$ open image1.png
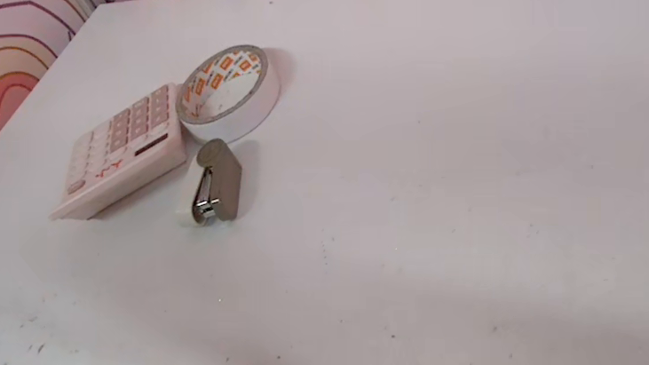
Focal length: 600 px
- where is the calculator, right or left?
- Left.
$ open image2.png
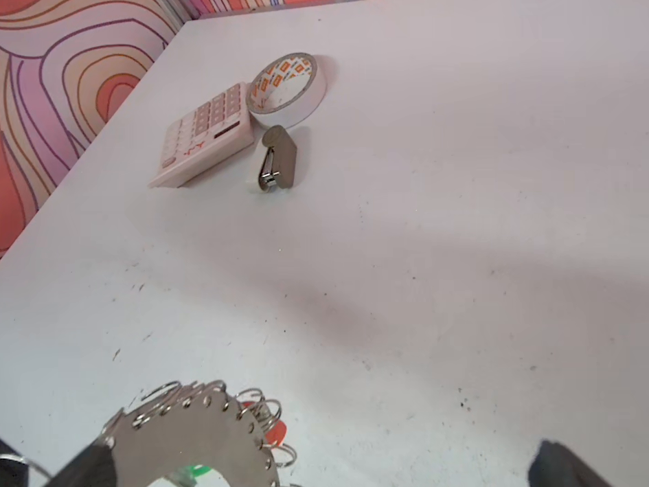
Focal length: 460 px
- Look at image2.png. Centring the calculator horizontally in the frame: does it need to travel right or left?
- Right.
